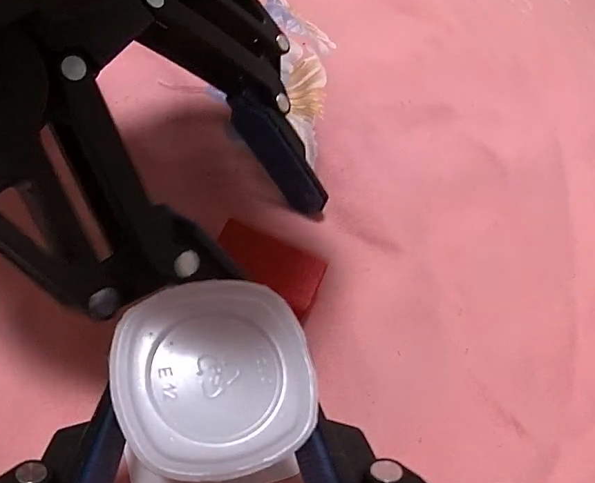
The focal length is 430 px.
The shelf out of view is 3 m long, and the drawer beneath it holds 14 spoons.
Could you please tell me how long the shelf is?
3 m
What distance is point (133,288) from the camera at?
9.8 centimetres
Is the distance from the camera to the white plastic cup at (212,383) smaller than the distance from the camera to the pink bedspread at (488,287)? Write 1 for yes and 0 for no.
1
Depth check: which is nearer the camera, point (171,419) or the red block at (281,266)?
point (171,419)
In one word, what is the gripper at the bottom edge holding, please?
Container
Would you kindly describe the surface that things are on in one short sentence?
The surface is covered with a pink cloth.
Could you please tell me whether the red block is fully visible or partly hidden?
Partly hidden
